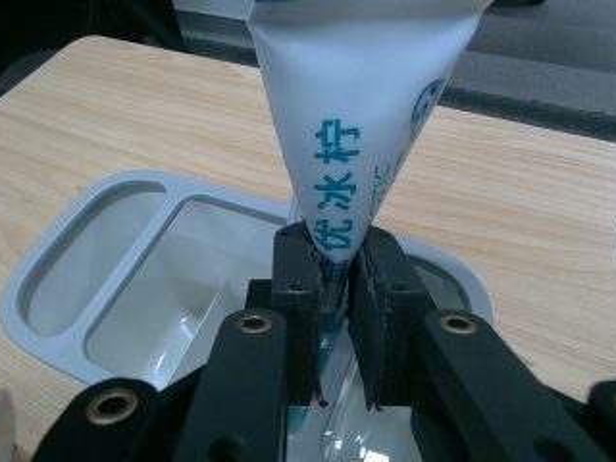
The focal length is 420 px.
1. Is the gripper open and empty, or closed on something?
The gripper is closed on something.
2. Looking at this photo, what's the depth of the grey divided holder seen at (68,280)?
approximately 0.157 m
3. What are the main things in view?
A white tube, a grey divided container, a wooden-looking table and a black gripper.
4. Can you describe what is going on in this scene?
A black gripper is holding a white tube with blue-green Chinese writing. Below it, a grey container with several compartments sits on a light wood-grain tabletop.
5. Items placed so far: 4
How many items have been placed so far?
So far, 4 items have been placed.
